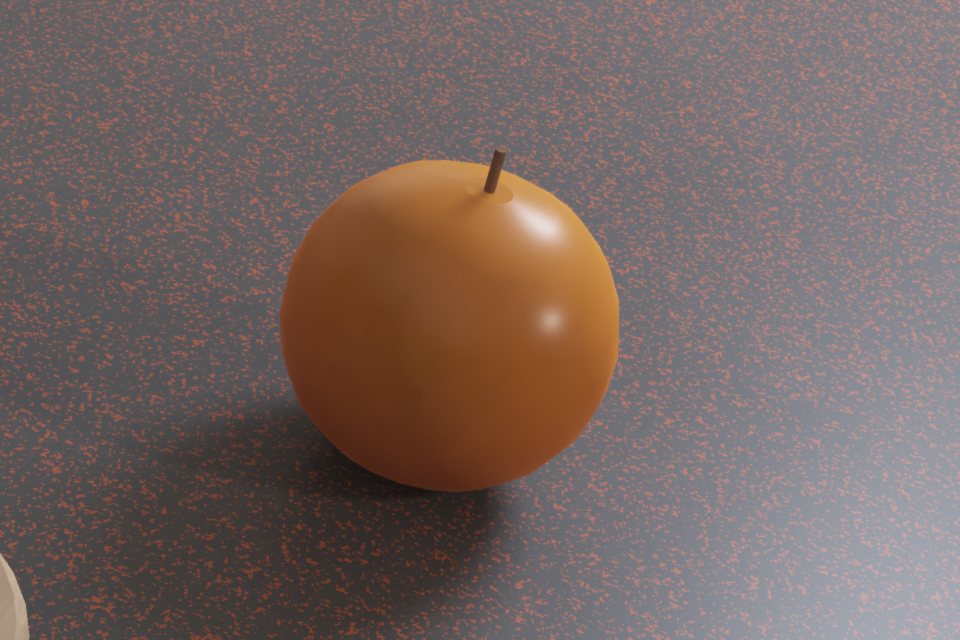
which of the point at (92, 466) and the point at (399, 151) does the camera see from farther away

The point at (399, 151)

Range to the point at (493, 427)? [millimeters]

563 mm

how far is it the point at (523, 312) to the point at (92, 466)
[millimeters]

98 mm

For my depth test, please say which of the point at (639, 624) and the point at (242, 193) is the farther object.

The point at (242, 193)

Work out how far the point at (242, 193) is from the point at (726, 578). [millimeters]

175 mm

